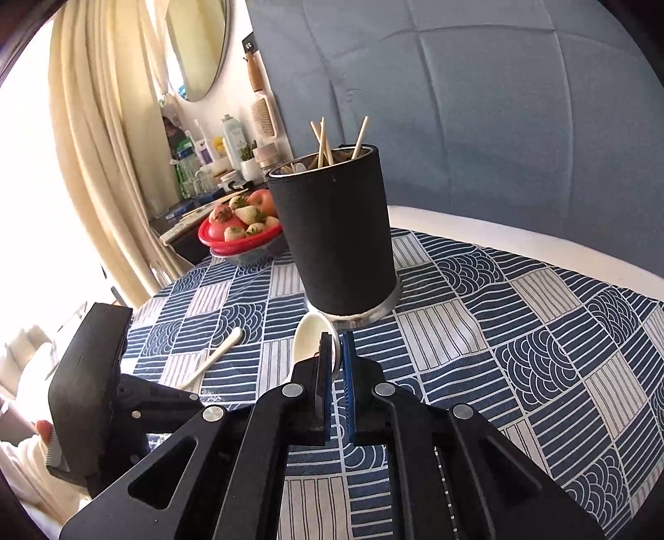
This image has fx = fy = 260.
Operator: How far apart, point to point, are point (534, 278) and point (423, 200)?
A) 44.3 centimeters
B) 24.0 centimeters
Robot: B
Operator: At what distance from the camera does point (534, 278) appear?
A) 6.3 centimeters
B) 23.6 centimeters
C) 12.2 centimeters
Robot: B
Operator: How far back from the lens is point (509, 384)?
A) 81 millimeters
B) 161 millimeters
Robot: B
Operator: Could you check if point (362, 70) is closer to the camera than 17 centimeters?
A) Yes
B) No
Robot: B
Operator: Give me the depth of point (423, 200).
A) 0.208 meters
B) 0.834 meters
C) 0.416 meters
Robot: C
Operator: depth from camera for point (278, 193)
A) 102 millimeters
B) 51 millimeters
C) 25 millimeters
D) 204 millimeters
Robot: D
